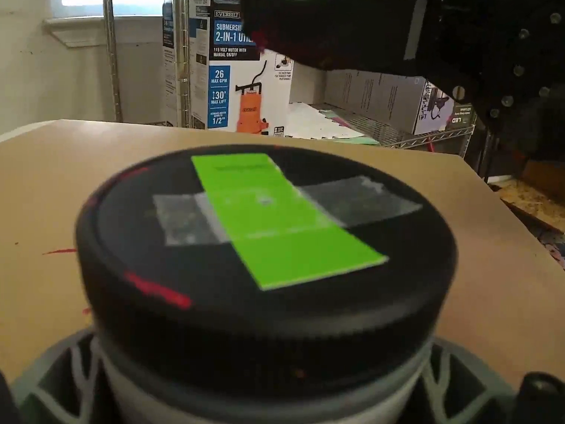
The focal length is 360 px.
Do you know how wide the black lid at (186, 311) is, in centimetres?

6.2 centimetres wide.

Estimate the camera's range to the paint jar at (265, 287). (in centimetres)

Looks like 5.3 centimetres.

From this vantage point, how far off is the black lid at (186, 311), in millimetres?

It's 48 millimetres away.

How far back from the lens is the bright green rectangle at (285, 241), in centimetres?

It's 6.3 centimetres away.

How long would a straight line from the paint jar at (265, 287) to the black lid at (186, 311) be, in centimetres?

roughly 1.2 centimetres

